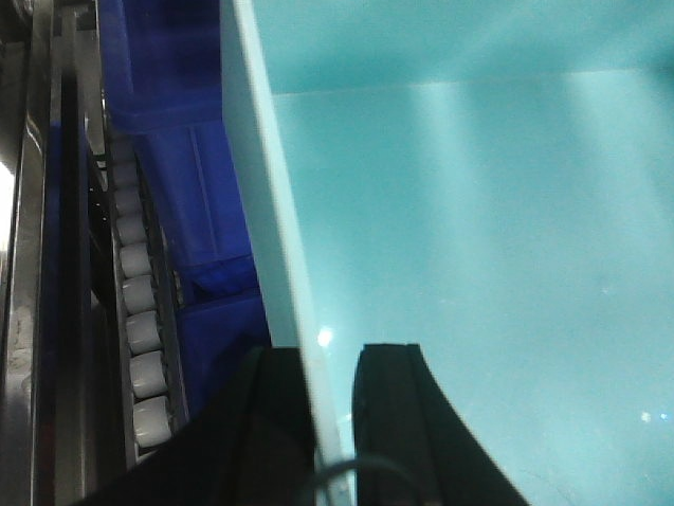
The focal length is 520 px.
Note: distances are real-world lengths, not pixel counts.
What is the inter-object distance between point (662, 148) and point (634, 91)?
35 mm

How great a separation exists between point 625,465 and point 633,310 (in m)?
0.068

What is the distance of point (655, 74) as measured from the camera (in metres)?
0.295

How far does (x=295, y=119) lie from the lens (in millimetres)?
234

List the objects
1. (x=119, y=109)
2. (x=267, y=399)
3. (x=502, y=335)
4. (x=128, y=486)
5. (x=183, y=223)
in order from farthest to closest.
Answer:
(x=183, y=223) > (x=119, y=109) > (x=502, y=335) > (x=267, y=399) > (x=128, y=486)

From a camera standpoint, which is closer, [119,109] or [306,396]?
[306,396]

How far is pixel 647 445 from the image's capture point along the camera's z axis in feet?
0.751

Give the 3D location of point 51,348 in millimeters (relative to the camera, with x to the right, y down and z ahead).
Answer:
(-208, 70, 383)

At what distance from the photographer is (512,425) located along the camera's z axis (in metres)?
0.215

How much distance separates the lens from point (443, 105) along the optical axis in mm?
253

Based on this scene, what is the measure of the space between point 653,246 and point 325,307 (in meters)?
0.167

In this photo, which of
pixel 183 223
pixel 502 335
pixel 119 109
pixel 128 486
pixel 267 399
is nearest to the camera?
pixel 128 486

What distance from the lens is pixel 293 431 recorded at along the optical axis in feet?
0.295

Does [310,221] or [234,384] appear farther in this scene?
[310,221]

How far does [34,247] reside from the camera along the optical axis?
1.327ft

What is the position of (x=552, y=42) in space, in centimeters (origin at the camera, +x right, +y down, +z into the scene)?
(10.6, -10.4, 25.8)

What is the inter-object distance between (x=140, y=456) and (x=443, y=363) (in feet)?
0.949

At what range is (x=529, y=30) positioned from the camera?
249 mm

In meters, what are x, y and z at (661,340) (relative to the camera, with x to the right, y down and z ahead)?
(0.149, 0.040, 0.247)

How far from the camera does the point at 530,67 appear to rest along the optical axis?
264 mm

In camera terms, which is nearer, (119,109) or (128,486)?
(128,486)

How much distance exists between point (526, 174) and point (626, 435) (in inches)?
4.73

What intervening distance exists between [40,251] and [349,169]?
0.298 m
